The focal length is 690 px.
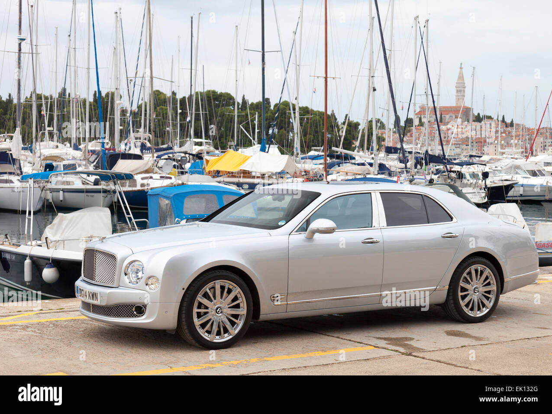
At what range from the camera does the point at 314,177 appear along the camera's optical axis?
108 ft

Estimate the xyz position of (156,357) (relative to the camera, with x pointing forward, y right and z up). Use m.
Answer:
(6.09, -1.05, -1.33)

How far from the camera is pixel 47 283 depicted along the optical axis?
12.4 meters

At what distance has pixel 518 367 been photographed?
19.4 ft

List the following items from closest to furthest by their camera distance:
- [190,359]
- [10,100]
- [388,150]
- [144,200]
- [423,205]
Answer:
1. [190,359]
2. [423,205]
3. [144,200]
4. [388,150]
5. [10,100]

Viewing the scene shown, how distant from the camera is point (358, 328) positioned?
7.63 m

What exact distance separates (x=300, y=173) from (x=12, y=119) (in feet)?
178

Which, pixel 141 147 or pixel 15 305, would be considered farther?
pixel 141 147

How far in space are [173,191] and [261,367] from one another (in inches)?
344

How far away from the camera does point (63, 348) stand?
6345mm

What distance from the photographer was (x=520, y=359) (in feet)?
20.4

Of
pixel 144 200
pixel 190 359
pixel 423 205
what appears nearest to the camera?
pixel 190 359

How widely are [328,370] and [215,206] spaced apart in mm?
9220

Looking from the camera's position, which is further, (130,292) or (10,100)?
(10,100)

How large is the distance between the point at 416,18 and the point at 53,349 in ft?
136

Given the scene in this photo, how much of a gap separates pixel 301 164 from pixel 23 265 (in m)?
30.0

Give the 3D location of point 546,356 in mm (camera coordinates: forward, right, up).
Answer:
(6364, 2500, -1384)

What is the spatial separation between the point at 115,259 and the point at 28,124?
58423mm

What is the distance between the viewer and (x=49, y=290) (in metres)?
12.4

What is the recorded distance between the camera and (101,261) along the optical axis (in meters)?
6.65

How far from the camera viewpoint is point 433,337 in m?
7.18

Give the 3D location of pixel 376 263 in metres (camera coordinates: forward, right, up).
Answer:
(7.27, 1.06, -0.60)
